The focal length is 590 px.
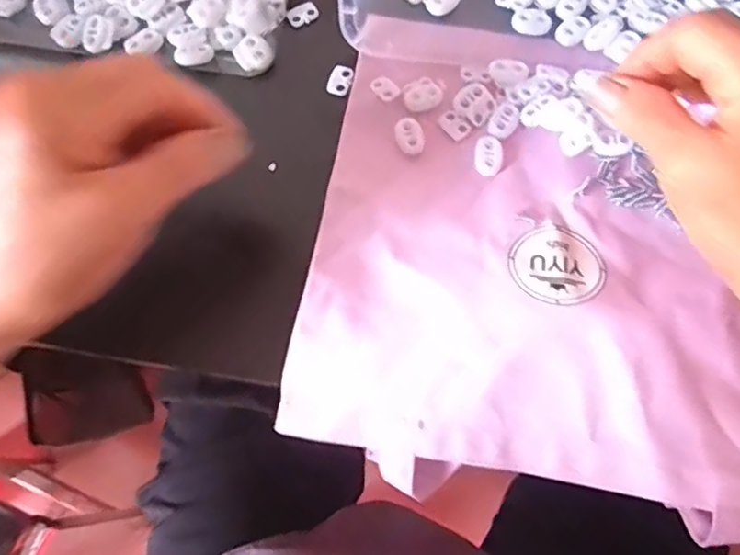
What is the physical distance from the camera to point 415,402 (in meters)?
0.277

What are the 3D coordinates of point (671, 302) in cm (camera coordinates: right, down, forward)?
(14.7, 1.2, 28.0)

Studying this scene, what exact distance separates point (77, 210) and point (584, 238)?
0.758 feet

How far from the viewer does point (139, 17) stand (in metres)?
0.352

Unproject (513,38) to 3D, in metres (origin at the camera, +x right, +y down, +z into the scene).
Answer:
(0.084, -0.139, 0.340)

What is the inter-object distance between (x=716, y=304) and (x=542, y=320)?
89mm

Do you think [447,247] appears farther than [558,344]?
Yes

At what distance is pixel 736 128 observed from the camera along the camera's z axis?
211 millimetres

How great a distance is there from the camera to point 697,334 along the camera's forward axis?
0.903ft

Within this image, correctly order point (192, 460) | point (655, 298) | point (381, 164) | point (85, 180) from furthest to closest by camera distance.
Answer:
point (192, 460) → point (381, 164) → point (655, 298) → point (85, 180)

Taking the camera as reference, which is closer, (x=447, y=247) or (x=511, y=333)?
(x=511, y=333)

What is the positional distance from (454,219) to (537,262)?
0.049 metres

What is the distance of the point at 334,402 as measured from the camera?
28.5 cm

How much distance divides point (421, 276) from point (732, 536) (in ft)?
0.590

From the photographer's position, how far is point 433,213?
0.314 metres

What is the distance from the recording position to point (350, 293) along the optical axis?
0.297 metres

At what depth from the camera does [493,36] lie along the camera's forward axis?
1.122ft

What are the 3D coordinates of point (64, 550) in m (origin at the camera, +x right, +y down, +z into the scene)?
(-0.487, 0.438, 0.972)

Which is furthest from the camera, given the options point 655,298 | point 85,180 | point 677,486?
point 655,298

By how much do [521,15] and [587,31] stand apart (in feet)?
0.127

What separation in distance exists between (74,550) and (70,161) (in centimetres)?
97.5

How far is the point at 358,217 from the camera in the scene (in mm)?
314

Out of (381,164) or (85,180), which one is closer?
(85,180)
